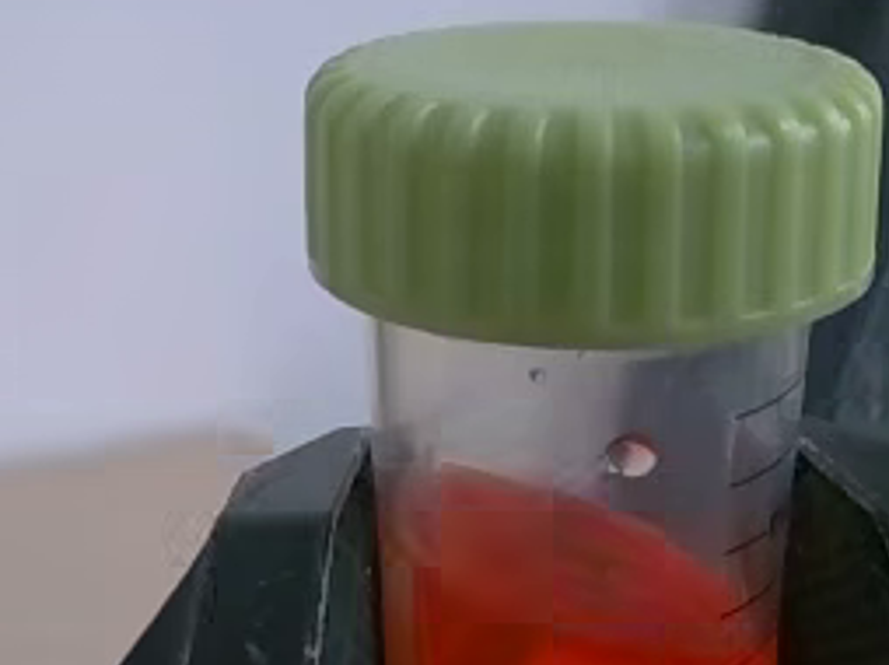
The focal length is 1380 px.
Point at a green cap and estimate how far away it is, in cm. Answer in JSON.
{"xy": [530, 183], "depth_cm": 6.9}
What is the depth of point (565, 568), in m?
0.08
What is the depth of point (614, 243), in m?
0.07
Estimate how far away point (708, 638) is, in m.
0.08
